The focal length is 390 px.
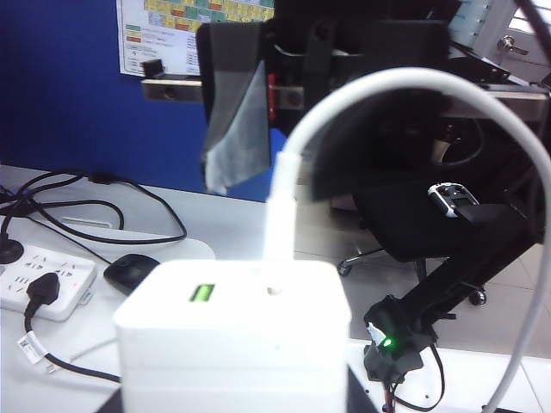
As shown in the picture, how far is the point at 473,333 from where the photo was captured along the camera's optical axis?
159.1 centimetres

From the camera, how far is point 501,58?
184.2cm

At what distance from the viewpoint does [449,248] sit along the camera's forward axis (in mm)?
1332

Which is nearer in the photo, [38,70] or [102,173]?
[38,70]

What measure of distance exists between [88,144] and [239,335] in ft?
2.550

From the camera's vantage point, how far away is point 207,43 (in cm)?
15.7

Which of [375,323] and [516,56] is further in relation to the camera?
[516,56]

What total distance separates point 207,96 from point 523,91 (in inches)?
5.34

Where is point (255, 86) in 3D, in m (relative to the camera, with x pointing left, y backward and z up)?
(0.011, -0.152, 0.047)

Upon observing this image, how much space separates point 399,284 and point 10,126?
1.512m

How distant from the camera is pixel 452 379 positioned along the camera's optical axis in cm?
60.2

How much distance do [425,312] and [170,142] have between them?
0.536 metres

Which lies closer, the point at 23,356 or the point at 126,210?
the point at 23,356

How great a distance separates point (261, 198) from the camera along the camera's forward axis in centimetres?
84.4

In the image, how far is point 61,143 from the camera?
0.753 meters

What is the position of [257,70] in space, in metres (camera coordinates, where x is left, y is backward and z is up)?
(0.010, -0.155, 0.054)

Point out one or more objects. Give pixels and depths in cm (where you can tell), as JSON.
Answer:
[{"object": "green port", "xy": [203, 293]}, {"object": "thin white cable", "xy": [281, 207]}, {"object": "charger block", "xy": [232, 336], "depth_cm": 8.1}]

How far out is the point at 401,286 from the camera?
173.0cm
